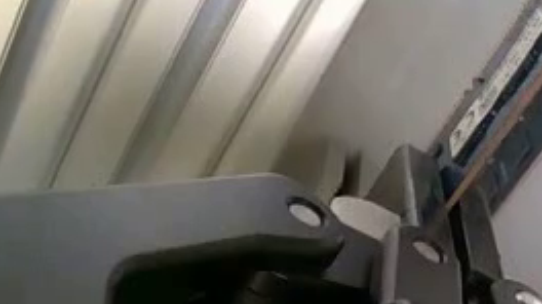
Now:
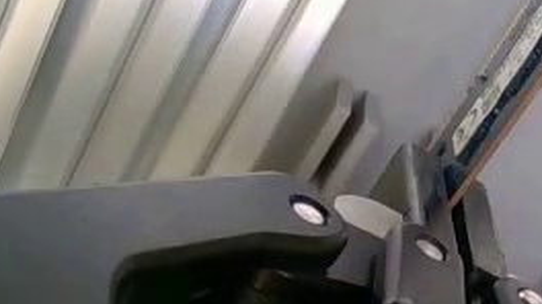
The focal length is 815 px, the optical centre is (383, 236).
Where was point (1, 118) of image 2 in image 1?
out of view
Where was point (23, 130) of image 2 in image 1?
out of view
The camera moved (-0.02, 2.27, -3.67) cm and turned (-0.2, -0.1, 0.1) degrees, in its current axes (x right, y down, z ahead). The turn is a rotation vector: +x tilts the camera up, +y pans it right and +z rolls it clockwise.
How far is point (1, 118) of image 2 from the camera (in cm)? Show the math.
In image 1: out of view, so can't triangulate
Estimated depth: about 27.9 cm
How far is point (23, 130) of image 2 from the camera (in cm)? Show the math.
In image 1: out of view, so can't triangulate
Estimated depth: about 28.1 cm
